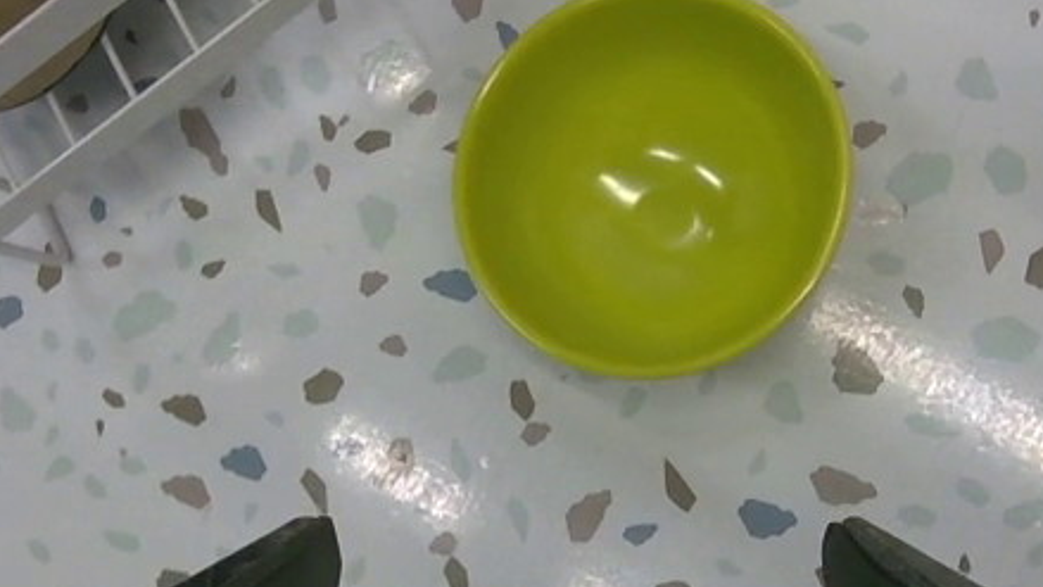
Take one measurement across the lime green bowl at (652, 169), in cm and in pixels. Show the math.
True span ≈ 11.0 cm
Opposite edges: (454, 179), (849, 179)
Span in pixels = 849 - 454 = 395 px
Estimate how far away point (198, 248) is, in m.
0.350
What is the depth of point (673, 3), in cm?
26.1
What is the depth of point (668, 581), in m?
0.314
